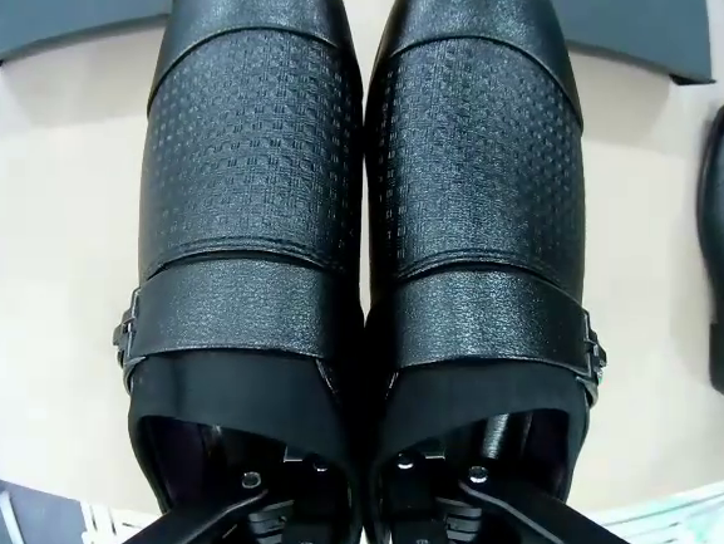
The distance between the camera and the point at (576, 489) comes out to 32.3 cm.
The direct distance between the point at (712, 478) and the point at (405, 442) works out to 44.7 cm.
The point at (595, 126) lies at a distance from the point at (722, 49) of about 22.2 cm.
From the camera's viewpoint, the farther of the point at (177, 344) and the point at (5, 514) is the point at (5, 514).
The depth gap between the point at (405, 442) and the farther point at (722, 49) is 22.8 cm.
